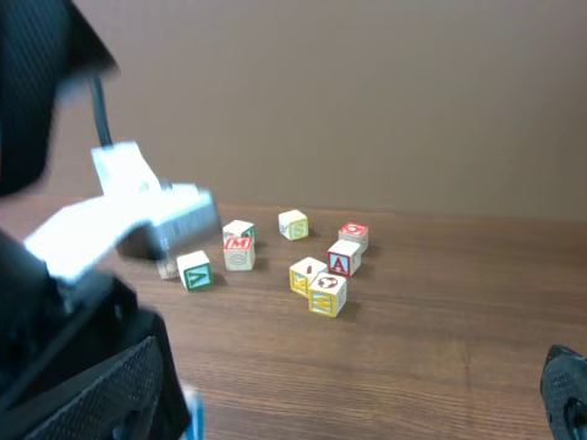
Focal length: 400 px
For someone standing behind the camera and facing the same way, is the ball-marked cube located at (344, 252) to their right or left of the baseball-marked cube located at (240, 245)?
right

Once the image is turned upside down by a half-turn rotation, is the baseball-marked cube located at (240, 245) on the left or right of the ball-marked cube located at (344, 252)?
right

